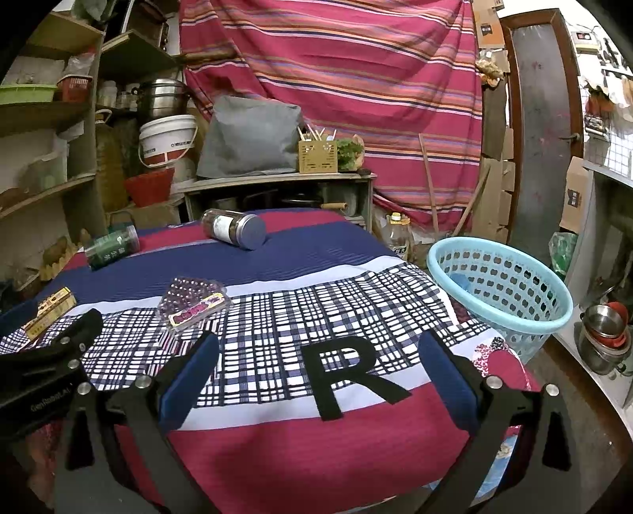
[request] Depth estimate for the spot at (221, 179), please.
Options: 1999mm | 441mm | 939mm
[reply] 939mm
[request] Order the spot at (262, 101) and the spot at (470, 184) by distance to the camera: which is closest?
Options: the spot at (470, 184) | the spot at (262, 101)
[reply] the spot at (262, 101)
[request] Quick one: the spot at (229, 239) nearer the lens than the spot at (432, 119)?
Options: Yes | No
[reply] Yes
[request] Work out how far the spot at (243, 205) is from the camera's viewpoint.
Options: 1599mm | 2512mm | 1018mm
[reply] 1018mm
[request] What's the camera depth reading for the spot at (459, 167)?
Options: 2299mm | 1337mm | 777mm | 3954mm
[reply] 1337mm
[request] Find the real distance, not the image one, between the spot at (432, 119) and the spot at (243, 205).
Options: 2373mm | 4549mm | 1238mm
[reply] 1238mm
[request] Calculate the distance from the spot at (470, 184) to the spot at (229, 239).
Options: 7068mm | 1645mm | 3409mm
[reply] 1645mm
